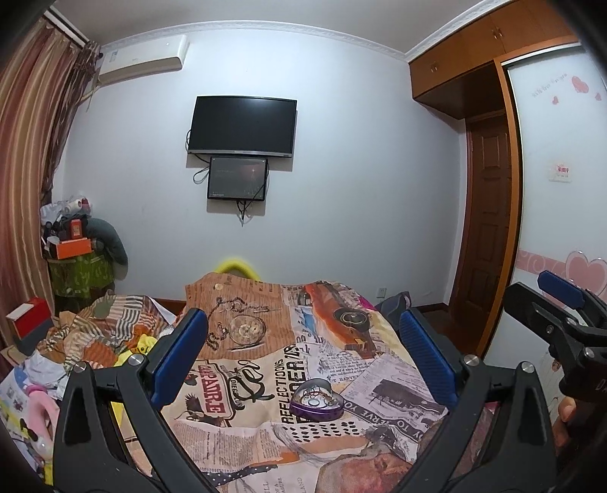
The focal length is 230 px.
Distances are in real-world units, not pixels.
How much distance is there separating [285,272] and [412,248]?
1.114 meters

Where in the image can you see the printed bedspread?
(243,364)

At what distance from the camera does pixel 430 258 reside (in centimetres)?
196.9

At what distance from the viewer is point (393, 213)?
5.902 ft

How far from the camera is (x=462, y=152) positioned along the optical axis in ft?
5.998

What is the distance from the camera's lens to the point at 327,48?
4.694 ft

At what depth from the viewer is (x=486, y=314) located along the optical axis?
59.36 inches

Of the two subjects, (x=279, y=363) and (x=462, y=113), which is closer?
(x=279, y=363)

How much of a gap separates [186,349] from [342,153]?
1731 mm

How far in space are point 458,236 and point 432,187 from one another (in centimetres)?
59.2

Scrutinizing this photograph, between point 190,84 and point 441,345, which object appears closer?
point 441,345

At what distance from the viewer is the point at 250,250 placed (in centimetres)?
162.1

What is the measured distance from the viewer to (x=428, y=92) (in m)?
1.432

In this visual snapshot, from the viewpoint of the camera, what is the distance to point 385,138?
167.2 centimetres

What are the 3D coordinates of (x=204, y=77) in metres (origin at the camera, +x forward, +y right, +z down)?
(1.304, -0.750, -1.251)

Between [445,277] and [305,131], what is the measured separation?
1.917 metres

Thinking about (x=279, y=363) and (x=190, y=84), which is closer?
(x=279, y=363)

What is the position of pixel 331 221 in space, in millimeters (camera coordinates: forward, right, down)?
(1701, 194, -169)
